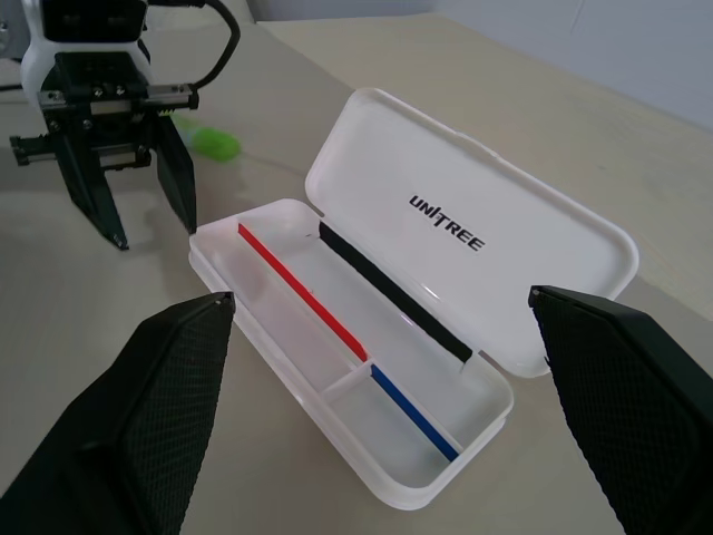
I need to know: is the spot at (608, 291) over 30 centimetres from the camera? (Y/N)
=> N.
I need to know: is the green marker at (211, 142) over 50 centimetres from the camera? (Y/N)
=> N.
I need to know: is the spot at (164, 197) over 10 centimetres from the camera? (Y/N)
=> Y.
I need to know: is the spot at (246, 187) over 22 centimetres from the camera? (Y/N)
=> Y.
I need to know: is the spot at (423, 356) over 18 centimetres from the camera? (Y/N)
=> Y.
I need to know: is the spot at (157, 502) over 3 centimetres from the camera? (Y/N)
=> Y.
